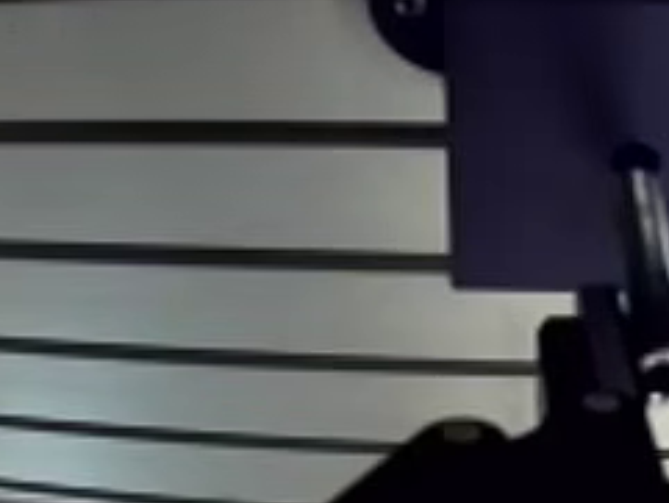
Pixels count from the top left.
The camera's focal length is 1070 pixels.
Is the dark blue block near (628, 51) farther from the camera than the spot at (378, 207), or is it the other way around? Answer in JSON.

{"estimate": "spot at (378, 207)"}

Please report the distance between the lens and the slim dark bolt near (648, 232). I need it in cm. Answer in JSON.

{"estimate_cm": 18.2}

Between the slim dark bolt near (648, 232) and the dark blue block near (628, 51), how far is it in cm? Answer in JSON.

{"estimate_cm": 3.3}

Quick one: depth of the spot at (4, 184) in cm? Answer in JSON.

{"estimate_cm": 33.1}

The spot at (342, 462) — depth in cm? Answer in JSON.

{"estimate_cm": 41.3}

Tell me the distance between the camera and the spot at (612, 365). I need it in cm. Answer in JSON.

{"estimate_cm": 14.6}

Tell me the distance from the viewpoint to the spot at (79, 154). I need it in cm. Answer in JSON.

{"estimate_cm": 31.7}

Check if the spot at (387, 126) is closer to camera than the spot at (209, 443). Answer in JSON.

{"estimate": true}

